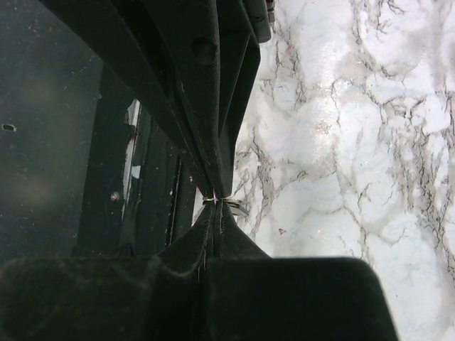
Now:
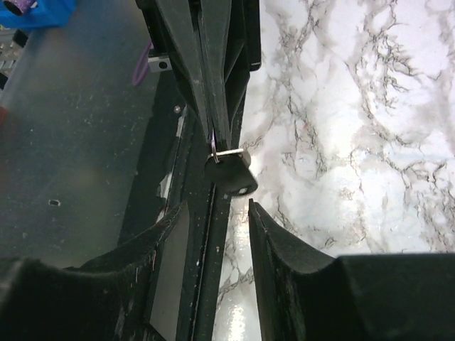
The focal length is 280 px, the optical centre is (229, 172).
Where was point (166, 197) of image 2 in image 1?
[135, 125]
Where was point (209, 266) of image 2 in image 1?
[182, 195]
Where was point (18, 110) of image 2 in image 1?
out of view
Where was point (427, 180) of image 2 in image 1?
[404, 116]
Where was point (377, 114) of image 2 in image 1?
[367, 39]
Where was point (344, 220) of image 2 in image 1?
[318, 154]
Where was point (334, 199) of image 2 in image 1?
[310, 132]
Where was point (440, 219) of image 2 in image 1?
[408, 155]
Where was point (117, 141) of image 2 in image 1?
[73, 57]
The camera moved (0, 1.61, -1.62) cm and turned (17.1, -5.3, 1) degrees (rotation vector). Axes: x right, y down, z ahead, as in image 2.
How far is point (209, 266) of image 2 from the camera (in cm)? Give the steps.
Same point in image 1: (182, 195)
Lens distortion: small
With the camera's turn undone = (182, 195) rotated by (-17.1, 5.3, -1) degrees = (207, 284)
Parallax in y = 284 − 266 = 18 px
Pixels from centre = 284 − 172 = 112 px
Depth = (focal length × move down − pixels from centre × move ahead) ÷ parallax = (280 × 1.61 − 112 × (-1.62)) ÷ 18 = (450.8 − (-181.44)) ÷ 18 = 632.24 ÷ 18 = 35.1 cm
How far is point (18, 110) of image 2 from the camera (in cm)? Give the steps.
Same point in image 1: out of view, so can't triangulate
Depth by eye ≈ 55.2 cm
